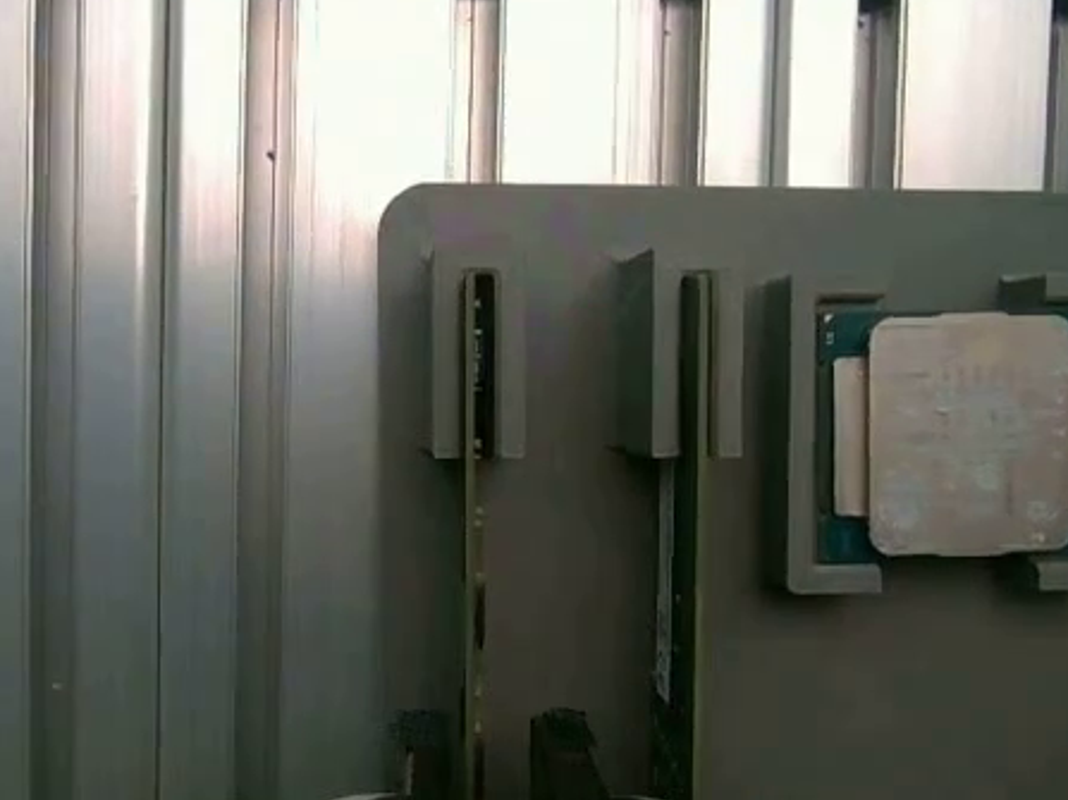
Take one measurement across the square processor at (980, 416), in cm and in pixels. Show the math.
Actual size ≈ 4.3 cm
Opposite edges: (980, 314), (980, 555)
Size in the image = 555 - 314 = 241 px
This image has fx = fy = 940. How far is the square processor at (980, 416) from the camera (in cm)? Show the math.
Distance = focal length * actual size / size in the image = 940 * 4.3 / 241 = 16.8 cm
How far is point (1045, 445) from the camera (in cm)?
16.8
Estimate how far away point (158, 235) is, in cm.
18.1
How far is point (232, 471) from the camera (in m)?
0.181
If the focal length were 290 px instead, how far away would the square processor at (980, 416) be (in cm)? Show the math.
Distance = focal length * actual size / size in the image = 290 * 4.3 / 241 = 5.2 cm
